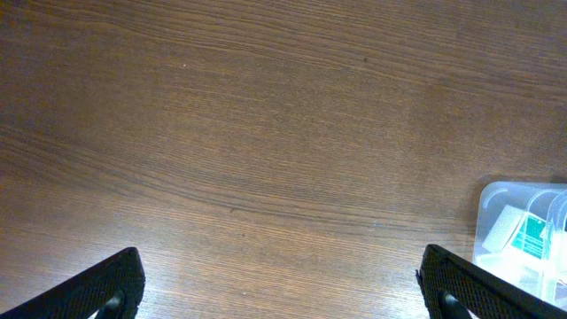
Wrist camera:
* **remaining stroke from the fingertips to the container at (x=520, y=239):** 14.7 cm
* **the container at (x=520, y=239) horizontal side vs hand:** right
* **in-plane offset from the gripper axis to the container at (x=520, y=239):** right 23.2 cm, down 12.1 cm
